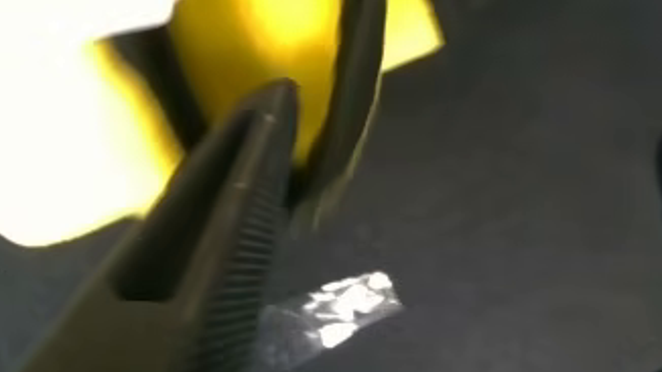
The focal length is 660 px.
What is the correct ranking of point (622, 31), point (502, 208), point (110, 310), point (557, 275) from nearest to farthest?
point (110, 310)
point (622, 31)
point (502, 208)
point (557, 275)

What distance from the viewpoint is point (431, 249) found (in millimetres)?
249

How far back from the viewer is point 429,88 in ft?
0.699

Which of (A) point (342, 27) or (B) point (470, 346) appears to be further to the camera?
(B) point (470, 346)

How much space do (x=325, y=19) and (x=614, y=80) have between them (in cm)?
11.2

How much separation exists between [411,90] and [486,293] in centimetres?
10.0

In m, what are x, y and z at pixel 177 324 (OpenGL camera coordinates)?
(-0.018, -0.017, -0.083)

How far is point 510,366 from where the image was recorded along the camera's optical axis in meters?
0.294

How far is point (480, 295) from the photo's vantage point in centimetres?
26.7

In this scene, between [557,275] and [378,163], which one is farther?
[557,275]

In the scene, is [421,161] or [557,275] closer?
[421,161]

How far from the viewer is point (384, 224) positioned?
239 millimetres

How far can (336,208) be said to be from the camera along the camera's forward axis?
9.13 inches

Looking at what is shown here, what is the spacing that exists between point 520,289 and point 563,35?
0.361 ft

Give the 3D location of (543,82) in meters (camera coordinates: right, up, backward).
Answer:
(0.073, 0.035, -0.218)

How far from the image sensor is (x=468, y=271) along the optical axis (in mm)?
258

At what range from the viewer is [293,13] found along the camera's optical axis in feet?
0.567

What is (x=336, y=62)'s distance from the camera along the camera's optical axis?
17.8cm

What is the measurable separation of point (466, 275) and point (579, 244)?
50mm

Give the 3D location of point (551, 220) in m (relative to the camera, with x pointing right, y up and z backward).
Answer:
(0.087, -0.014, -0.251)

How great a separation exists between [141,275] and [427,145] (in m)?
0.146

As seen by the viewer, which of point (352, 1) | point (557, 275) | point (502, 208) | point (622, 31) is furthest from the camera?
point (557, 275)

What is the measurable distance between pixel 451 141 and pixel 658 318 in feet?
0.502
